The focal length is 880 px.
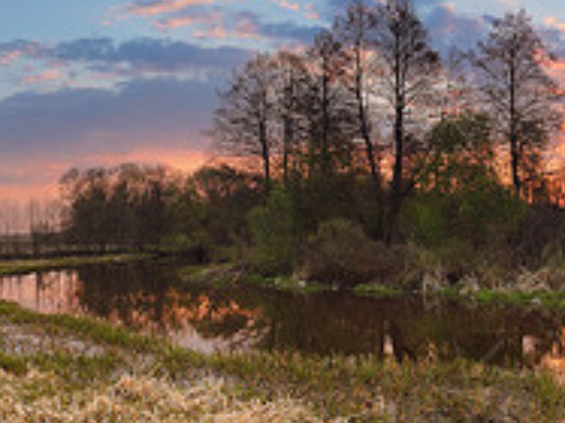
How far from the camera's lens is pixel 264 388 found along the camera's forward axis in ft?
58.4

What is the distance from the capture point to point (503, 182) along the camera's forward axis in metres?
44.6

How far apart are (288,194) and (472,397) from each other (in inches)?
1420

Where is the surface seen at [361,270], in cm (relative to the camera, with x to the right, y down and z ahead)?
(409, 289, 4432)

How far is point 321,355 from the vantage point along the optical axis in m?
23.5

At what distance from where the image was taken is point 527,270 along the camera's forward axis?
39397 mm

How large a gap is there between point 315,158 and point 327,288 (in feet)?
32.0

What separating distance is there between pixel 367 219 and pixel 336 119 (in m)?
5.61

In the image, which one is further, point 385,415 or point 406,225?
point 406,225

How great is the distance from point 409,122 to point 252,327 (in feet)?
64.7

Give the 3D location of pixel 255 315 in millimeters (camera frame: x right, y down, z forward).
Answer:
(-596, 3916, 34926)

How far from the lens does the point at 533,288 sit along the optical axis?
36.4m

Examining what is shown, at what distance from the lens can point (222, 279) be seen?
2146 inches

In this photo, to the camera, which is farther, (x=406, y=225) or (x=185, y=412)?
(x=406, y=225)

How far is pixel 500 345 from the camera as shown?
2404 cm

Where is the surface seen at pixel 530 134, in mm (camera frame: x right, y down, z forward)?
(12806, -4140, 44861)

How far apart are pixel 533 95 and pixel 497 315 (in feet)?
58.5

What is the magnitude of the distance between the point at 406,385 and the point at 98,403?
601cm

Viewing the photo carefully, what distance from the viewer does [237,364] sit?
68.8 feet

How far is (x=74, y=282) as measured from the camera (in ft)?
197
